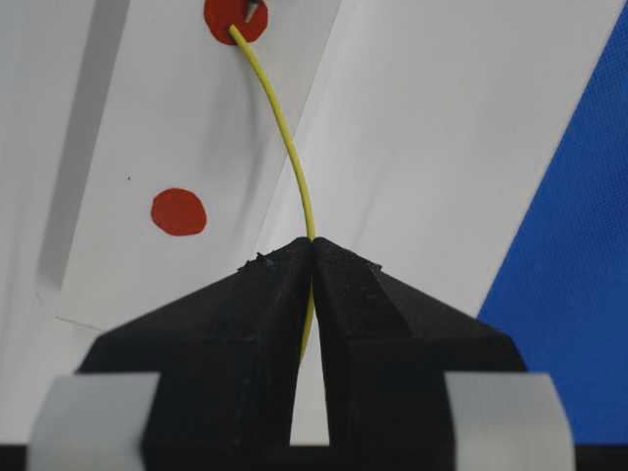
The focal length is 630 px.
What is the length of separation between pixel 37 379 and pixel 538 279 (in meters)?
0.194

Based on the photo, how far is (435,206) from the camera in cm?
22.3

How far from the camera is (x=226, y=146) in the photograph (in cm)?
18.5

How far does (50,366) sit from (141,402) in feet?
0.611

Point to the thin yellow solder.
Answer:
(288, 146)

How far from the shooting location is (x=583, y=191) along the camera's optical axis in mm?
233

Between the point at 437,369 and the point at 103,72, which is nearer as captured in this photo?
the point at 437,369

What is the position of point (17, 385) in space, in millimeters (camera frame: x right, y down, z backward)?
(-111, 56, -231)

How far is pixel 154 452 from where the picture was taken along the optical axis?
0.060m

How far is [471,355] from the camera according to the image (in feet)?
0.238

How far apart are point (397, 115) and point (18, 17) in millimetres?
123

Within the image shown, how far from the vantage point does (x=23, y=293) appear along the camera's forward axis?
0.219 meters

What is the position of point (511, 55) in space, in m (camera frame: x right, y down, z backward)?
(0.065, -0.059, -0.207)

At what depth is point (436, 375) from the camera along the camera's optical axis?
70 millimetres

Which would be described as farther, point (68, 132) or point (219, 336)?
point (68, 132)

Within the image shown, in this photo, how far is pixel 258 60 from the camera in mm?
175

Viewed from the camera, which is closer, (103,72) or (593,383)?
(103,72)
